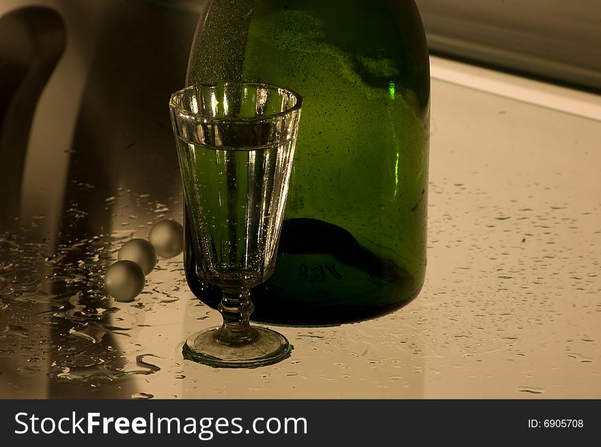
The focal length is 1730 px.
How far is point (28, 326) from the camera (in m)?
0.618
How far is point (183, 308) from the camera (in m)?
0.633
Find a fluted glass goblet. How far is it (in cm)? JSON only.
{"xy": [235, 205], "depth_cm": 57.1}
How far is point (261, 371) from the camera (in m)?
0.585
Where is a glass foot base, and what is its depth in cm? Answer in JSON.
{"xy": [238, 355], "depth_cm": 59.1}
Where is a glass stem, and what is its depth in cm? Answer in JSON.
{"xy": [236, 319], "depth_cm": 59.4}
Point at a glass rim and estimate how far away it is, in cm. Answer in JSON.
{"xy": [233, 119], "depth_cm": 55.2}
